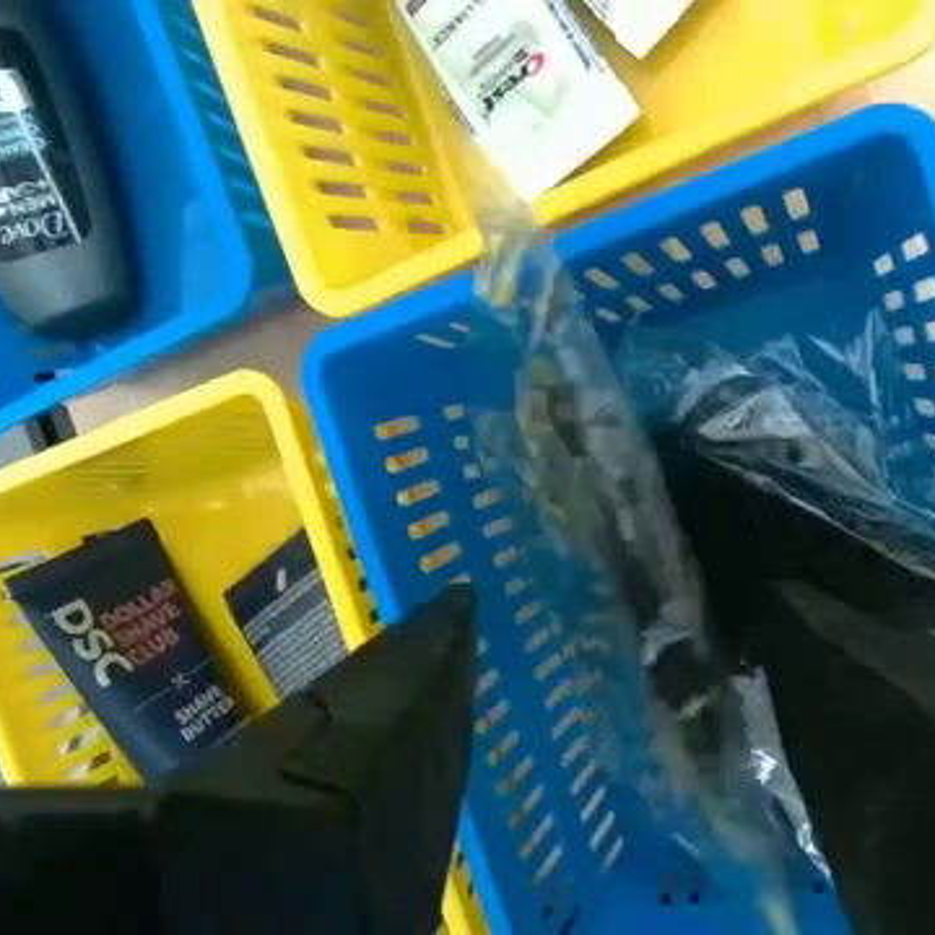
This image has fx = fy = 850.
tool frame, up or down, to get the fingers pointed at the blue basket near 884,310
up
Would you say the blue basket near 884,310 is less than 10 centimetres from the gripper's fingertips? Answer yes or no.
yes
